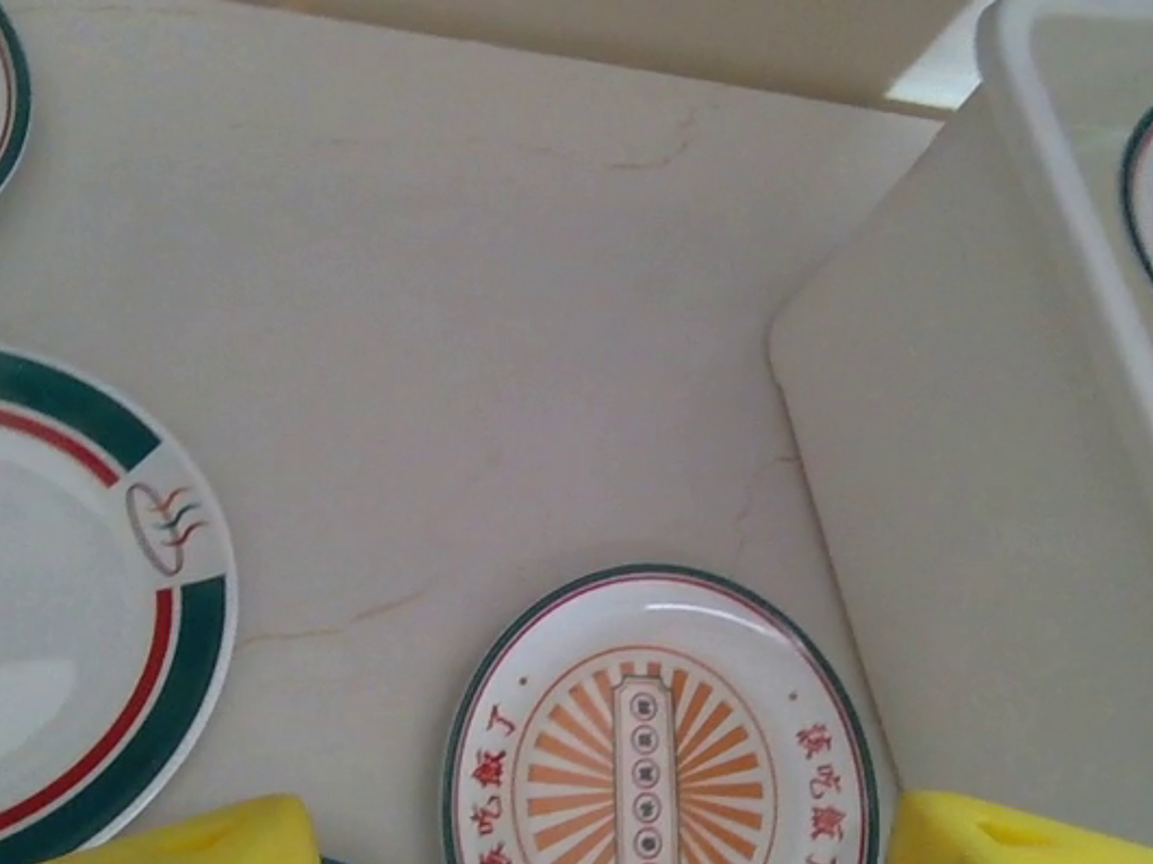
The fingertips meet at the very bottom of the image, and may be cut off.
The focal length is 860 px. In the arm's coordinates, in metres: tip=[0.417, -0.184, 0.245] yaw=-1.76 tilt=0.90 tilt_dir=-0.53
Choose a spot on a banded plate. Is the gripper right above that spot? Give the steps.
Banded plate: at (22, 628)
Spot straight below the gripper: (348, 857)
Gap right in the picture ~ -0.109 m
Gap up in the picture ~ 0.068 m
Picture right, in the arm's axes = (cos(yaw), sin(yaw)) = (cos(-1.76), sin(-1.76)) = (-0.188, -0.982)
Picture up, in the arm's axes = (-sin(yaw), cos(yaw)) = (0.982, -0.188)
Move = gap right * picture right + gap up * picture up = -0.109 * (-0.188, -0.982) + 0.068 * (0.982, -0.188) = (0.087, 0.094) m
New position = tip + move = (0.417, -0.184) + (0.087, 0.094) = (0.504, -0.090) m
Distance to move = sqrt(0.087**2 + 0.094**2) = 0.128 m
Lined up (within 0.02 m)? 0.128 >= 0.02, so no
